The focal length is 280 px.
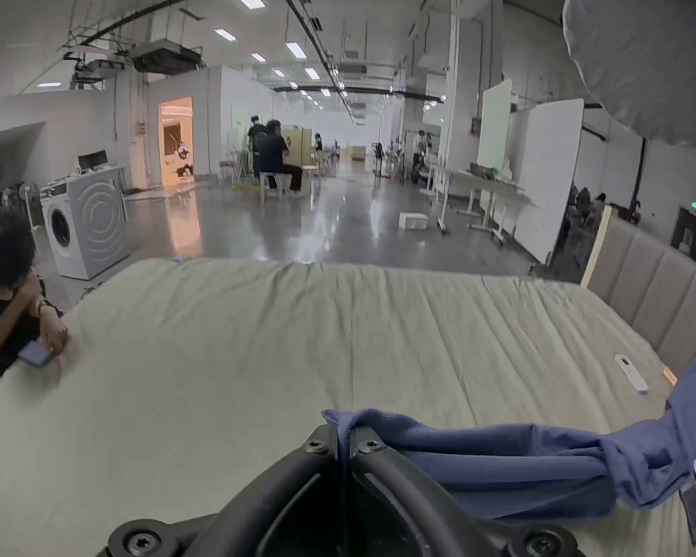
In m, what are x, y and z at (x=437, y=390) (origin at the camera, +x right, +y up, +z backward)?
(0.172, -0.210, -0.494)

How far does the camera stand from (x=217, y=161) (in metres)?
6.00

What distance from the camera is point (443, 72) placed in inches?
223.85

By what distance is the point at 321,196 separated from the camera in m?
4.68

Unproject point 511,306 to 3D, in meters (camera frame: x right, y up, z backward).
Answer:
(0.517, -0.081, -0.802)

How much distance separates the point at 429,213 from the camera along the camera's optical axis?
165.26 inches

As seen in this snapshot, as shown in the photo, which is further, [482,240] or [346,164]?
[346,164]

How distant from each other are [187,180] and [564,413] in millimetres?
7812

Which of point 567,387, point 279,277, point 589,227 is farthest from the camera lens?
point 589,227

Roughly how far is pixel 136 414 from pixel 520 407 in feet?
2.36

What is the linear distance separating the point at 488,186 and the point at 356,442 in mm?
3593

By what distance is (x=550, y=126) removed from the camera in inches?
90.85

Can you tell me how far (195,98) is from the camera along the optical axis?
17.415ft

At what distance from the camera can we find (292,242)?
269.4cm

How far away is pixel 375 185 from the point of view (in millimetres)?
5966

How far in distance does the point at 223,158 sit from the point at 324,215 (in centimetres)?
405.7

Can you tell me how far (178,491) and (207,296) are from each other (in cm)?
55.2

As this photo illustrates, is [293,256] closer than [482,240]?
Yes

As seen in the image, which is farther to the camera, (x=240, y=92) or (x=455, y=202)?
(x=240, y=92)

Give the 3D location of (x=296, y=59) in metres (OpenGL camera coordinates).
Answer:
(-1.271, 5.720, -5.914)

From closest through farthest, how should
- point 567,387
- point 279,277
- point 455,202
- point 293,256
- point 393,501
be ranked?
point 393,501, point 567,387, point 279,277, point 293,256, point 455,202

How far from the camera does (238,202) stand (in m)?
4.27

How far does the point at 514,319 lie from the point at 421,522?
835 millimetres
